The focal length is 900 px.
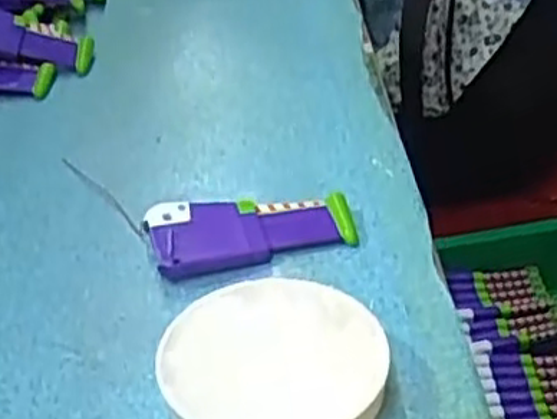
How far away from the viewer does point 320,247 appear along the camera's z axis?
522 mm

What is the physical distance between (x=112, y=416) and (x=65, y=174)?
21.7cm

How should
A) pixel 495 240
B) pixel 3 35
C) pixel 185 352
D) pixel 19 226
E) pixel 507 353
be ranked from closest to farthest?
pixel 185 352 < pixel 19 226 < pixel 3 35 < pixel 507 353 < pixel 495 240

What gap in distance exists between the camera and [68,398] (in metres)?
0.45

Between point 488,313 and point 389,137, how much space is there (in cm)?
28.2

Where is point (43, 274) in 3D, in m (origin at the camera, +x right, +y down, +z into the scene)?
(-0.137, 0.038, 0.519)

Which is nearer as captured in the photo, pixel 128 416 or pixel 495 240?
pixel 128 416

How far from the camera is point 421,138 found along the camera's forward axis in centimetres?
86.7

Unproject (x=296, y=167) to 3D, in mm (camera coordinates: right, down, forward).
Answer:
(12, -28, 589)

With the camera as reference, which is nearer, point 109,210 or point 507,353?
point 109,210

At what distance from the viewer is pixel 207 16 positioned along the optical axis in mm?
780

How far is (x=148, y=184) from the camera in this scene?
589mm

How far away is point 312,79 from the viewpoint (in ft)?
2.21

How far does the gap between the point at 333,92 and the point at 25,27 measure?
25.5cm

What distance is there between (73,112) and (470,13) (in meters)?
0.38

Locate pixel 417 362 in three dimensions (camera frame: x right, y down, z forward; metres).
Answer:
(0.069, 0.077, 0.451)

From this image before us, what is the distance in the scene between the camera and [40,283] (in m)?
0.51

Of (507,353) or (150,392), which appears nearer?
(150,392)

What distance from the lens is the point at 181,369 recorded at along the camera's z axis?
423 mm

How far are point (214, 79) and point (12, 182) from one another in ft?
0.56

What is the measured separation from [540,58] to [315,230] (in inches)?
17.91

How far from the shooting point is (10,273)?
520 millimetres

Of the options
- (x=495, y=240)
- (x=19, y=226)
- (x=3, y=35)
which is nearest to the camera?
(x=19, y=226)
